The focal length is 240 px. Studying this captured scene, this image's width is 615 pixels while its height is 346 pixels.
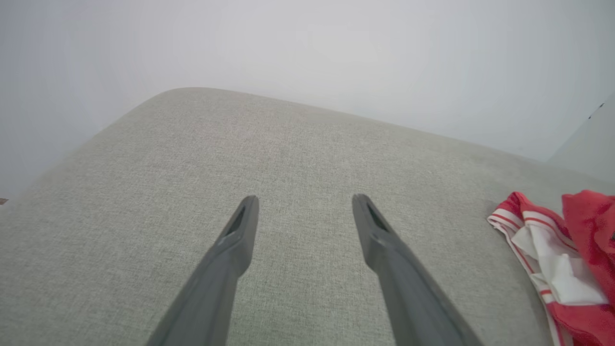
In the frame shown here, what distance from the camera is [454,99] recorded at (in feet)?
1.94

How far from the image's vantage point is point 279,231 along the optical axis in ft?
0.72

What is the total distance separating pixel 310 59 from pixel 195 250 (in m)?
0.49

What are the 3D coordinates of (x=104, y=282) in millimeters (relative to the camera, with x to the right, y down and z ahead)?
(-151, 89, 169)

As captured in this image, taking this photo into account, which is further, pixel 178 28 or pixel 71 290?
pixel 178 28

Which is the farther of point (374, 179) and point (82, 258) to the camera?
point (374, 179)

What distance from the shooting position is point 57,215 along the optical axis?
8.16 inches

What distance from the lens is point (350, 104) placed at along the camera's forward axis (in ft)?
2.02

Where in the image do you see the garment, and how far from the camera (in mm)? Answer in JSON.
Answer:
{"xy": [566, 260], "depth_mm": 198}

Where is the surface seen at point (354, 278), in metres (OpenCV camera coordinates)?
(0.041, 0.097, 0.197)

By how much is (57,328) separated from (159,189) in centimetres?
12.9

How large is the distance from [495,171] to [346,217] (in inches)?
11.36

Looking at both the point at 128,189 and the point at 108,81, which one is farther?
the point at 108,81

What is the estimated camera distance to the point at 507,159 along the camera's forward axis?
41.3 centimetres

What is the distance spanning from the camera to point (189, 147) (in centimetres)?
30.0

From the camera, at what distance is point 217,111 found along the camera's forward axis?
388 mm

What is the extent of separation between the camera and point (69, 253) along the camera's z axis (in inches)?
7.18

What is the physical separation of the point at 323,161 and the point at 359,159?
5.2cm
